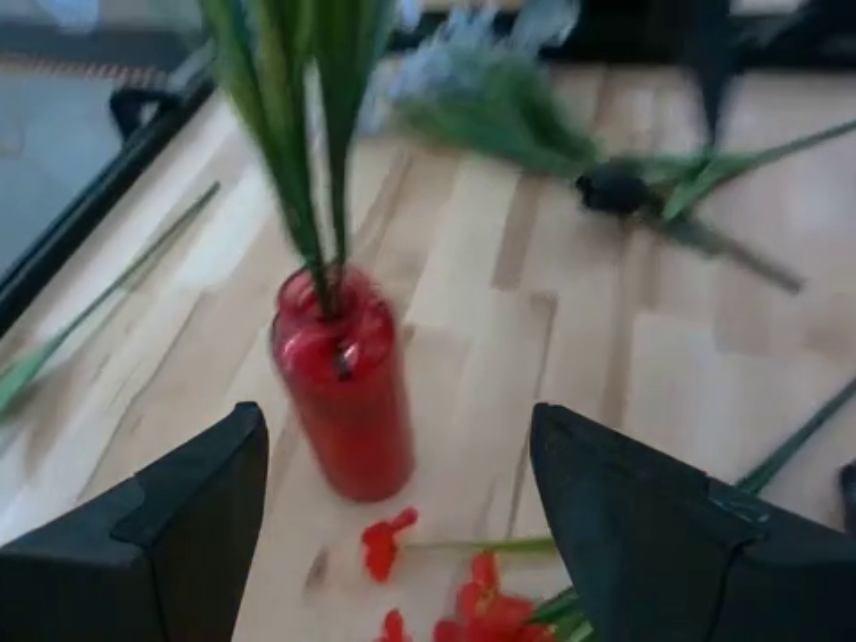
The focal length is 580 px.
[request] To crop the bloom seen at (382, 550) out of the photo while keeping the red vase, which edge should you trim from: bottom or top?
[reply] Bottom.
[request] Treating the image as a 2D array with row 0 at the bottom, is the bloom in a lower-numbered row than the red vase?
[reply] Yes.
